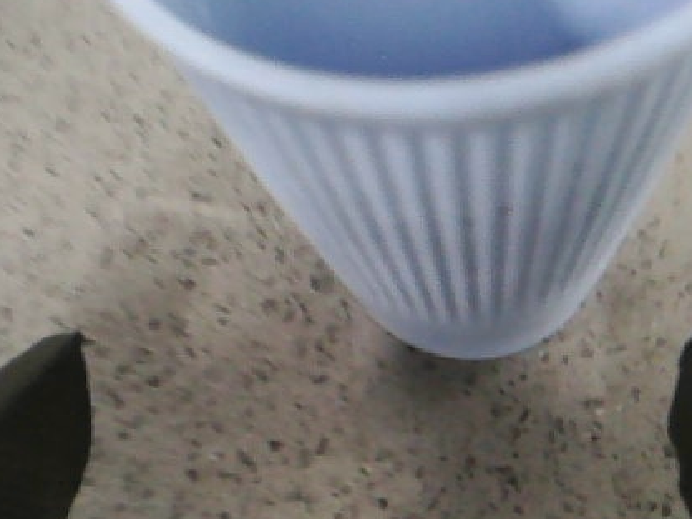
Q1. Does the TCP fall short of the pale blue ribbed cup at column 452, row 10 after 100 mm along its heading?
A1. no

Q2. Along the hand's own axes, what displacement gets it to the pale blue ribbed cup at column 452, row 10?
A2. Move 1 cm right, 5 cm up and 5 cm forward.

